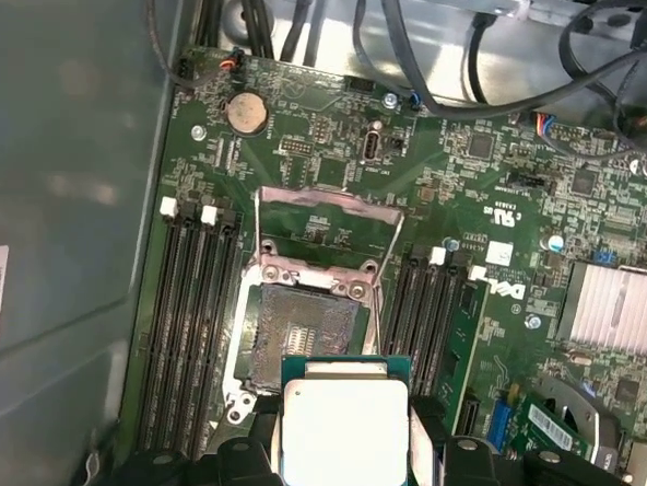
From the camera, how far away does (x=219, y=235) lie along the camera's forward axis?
0.23m

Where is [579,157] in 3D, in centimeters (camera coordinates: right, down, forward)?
(12.8, -4.3, 21.5)

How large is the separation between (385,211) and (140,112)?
12.7cm

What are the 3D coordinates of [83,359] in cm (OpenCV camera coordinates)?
(-10.7, 5.2, 19.1)

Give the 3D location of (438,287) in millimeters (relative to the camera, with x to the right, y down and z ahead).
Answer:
(61, 23, 229)

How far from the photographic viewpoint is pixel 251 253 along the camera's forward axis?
0.23 meters

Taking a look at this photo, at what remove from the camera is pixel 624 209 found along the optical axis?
9.11 inches

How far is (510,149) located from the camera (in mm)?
229

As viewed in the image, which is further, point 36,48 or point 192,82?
point 192,82

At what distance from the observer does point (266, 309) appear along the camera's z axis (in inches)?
9.08

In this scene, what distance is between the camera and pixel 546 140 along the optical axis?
0.21m

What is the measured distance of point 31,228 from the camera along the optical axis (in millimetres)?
138

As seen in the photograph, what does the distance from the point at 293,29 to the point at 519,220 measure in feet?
0.53

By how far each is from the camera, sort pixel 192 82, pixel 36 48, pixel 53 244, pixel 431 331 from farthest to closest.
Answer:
pixel 431 331 → pixel 192 82 → pixel 53 244 → pixel 36 48

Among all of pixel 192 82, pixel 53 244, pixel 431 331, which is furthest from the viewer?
pixel 431 331

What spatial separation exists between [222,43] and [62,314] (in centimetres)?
16.4

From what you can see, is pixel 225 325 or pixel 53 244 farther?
pixel 225 325

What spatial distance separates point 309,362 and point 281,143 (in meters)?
0.12

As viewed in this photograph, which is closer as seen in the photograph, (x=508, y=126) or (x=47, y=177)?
(x=47, y=177)

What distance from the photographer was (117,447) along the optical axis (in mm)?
238

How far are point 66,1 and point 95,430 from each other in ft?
0.65

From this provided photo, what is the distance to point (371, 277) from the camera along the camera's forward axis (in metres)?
0.22

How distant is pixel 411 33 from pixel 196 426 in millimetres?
247
